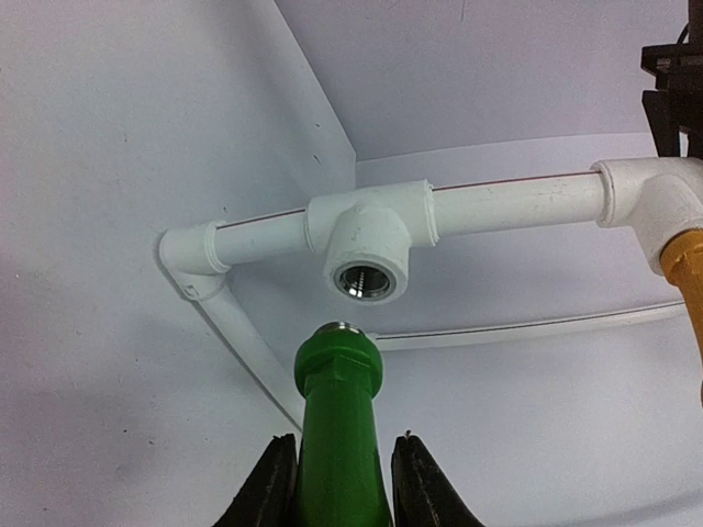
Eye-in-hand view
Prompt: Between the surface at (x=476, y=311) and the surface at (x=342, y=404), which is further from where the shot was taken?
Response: The surface at (x=476, y=311), it's more distant.

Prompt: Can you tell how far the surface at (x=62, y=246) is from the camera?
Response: Depth: 0.164 meters.

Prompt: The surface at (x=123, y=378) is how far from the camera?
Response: Close to 0.195 meters.

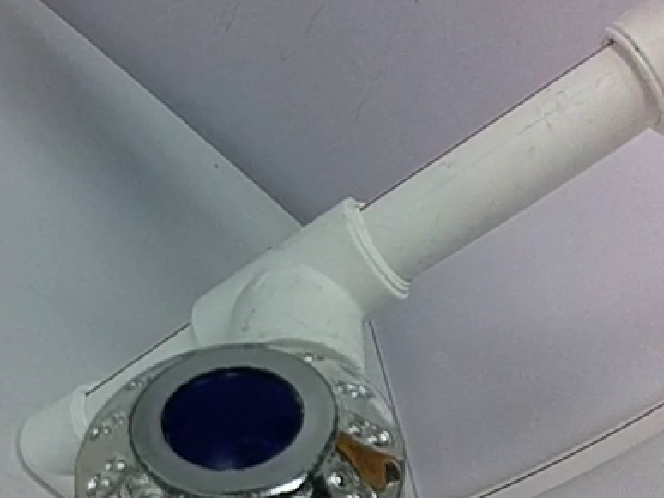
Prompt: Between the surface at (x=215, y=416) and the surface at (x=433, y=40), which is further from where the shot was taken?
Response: The surface at (x=433, y=40), it's more distant.

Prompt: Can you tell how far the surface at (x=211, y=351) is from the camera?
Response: Depth: 0.071 meters.

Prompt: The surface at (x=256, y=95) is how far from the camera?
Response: Close to 0.583 meters.

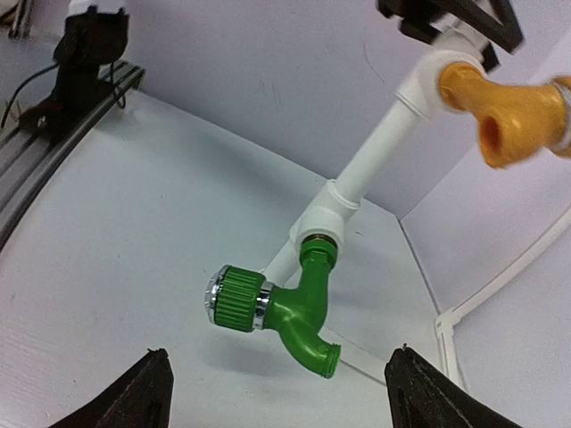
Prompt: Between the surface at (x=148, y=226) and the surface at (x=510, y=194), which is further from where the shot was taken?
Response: The surface at (x=510, y=194), it's more distant.

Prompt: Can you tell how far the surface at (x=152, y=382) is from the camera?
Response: Depth: 0.076 meters.

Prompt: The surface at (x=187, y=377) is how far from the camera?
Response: Close to 0.243 meters.

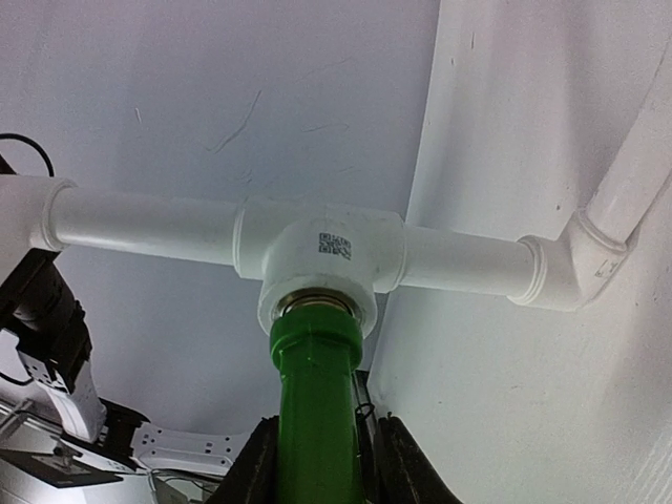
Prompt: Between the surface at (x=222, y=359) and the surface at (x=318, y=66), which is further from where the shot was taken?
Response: The surface at (x=222, y=359), it's more distant.

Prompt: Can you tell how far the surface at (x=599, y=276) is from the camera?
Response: Depth: 0.141 meters.

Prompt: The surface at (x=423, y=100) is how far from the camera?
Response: Close to 0.522 meters.

